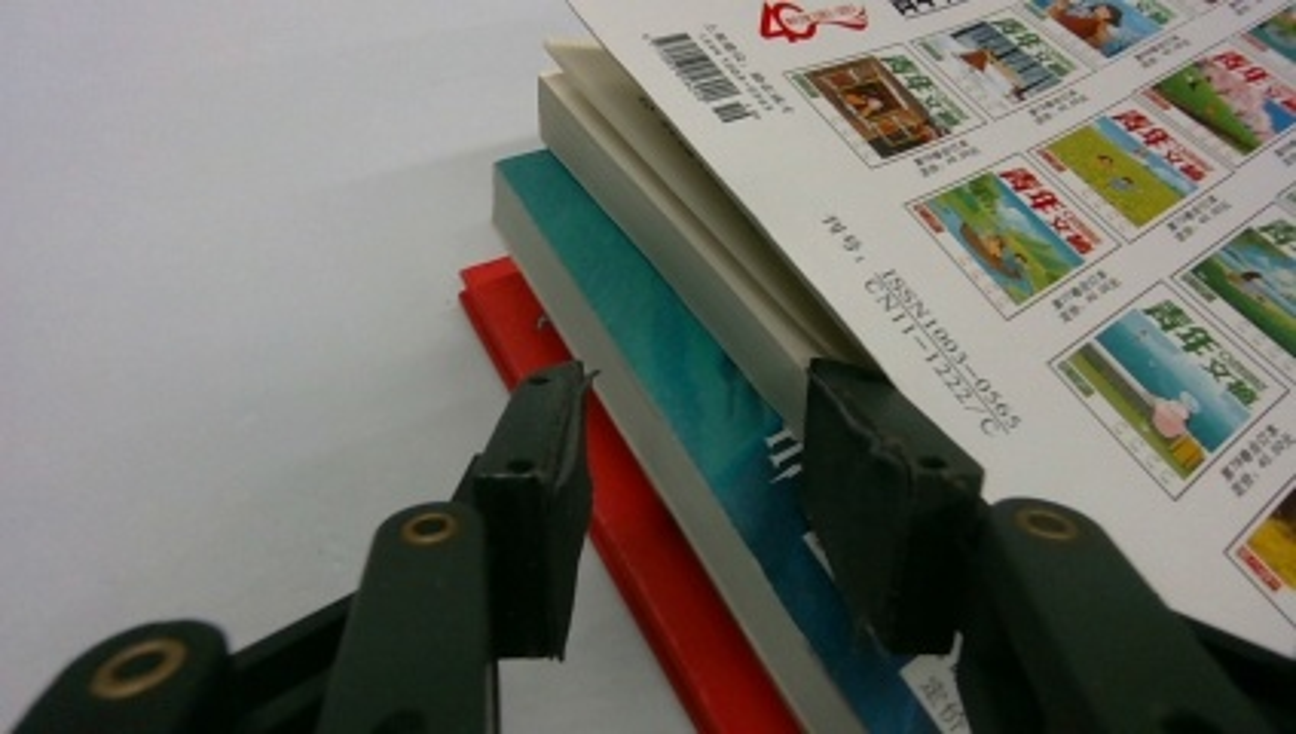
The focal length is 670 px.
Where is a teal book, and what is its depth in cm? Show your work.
Location: (631, 328)
Opposite edges: (659, 489), (775, 415)
Size in the image = sqrt((775 - 659)**2 + (489 - 415)**2) = 138 px
Actual size ~ 2.5 cm
Depth = focal length * actual size / size in the image = 670 * 2.5 / 138 = 12.1 cm
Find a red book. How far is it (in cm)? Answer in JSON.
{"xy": [725, 692], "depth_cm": 12.3}
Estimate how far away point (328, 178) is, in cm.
19.2
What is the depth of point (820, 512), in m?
0.089
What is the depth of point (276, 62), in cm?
21.8
